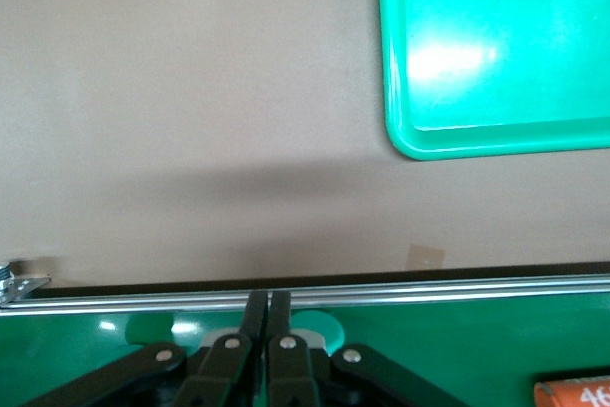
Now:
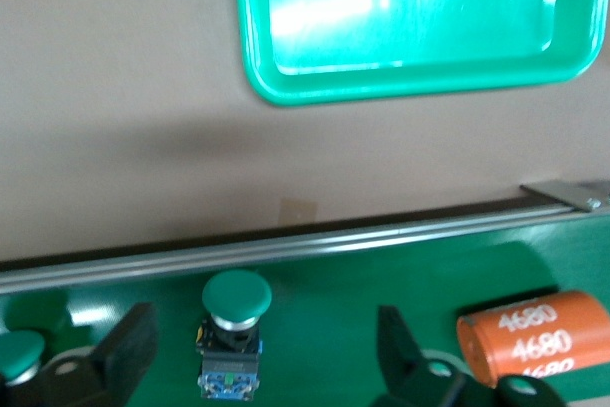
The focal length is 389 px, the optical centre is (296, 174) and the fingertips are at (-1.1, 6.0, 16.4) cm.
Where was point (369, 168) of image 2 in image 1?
[498, 220]
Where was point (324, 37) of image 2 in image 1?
[459, 97]
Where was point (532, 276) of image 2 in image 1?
out of view
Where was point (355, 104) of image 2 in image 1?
[486, 158]
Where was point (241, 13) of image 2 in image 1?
[386, 77]
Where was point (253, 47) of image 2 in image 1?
[395, 108]
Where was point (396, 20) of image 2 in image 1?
[530, 79]
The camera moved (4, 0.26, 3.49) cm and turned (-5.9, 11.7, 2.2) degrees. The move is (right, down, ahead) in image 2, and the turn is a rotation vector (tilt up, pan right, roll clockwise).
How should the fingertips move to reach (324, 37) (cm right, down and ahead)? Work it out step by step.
Same point in image 1: (459, 97)
Lens distortion: small
With the camera's turn undone = (459, 97) rotated by (5.9, -11.7, -2.2) degrees = (371, 56)
Parallax in x = 371 - 324 = 47 px
Pixels from centre = 371 - 296 = 75 px
Depth = (focal length * move right - pixels from centre * move ahead) / parallax = (389 * 4 - 75 * 3.49) / 47 = (1556 - 261.75) / 47 = 1294.25 / 47 = 27.5 cm
Right of the camera = (x - centre x) * depth / focal length = (324 - 296) * 27.5 / 389 = 2.0 cm
Down from the camera = (y - centre y) * depth / focal length = (37 - 174) * 27.5 / 389 = -9.7 cm
From the fingertips = (right, down, depth) - fingertips = (2.0, -9.7, 27.5) - (-1.1, 6.0, 16.4) = (3.1, -15.7, 11.1) cm
Between the fingers? no
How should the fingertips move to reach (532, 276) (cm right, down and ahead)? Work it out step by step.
Same point in image 1: out of view, so can't triangulate
Depth by eye: about 26.2 cm
Right of the camera: about 16.1 cm
Down from the camera: about 7.0 cm
From the fingertips = (right, down, depth) - fingertips = (16.1, 7.0, 26.2) - (-1.1, 6.0, 16.4) = (17.2, 1.0, 9.8) cm
Between the fingers? no
